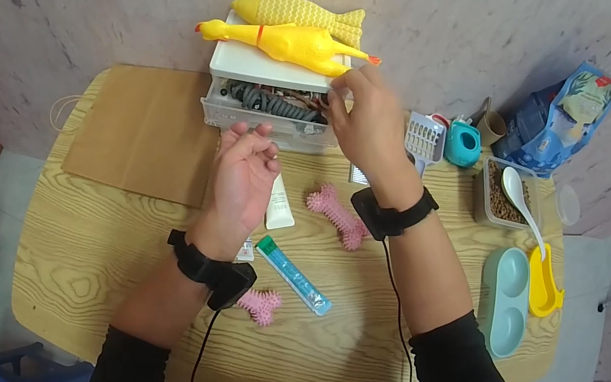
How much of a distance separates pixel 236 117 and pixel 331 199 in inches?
7.96

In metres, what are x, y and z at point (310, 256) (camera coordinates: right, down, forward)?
(0.010, 0.105, 0.491)

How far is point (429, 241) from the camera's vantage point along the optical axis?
33.7 centimetres

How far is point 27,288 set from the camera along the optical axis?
1.223ft

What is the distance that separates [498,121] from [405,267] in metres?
0.454

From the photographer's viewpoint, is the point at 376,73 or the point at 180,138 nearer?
the point at 376,73

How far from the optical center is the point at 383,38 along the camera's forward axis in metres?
0.462

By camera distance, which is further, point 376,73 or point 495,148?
point 495,148

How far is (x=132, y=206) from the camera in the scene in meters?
0.470

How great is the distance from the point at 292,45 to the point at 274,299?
355mm

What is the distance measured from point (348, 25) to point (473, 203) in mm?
409

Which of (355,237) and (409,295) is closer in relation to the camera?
(409,295)

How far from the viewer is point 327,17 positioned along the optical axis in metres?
0.397

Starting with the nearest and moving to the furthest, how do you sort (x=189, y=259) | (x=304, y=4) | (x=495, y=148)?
1. (x=189, y=259)
2. (x=304, y=4)
3. (x=495, y=148)

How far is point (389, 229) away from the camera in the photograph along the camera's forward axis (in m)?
0.358

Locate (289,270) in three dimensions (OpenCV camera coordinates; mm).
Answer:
(-22, 126, 475)

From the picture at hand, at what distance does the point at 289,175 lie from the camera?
53.0 cm

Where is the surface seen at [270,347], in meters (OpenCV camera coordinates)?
(-0.045, 0.247, 0.438)

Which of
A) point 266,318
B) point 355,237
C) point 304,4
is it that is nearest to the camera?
point 304,4

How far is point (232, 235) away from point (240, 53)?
9.58 inches

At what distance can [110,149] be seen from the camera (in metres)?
0.466

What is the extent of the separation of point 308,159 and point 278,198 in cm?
10.1

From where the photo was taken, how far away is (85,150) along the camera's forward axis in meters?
0.451
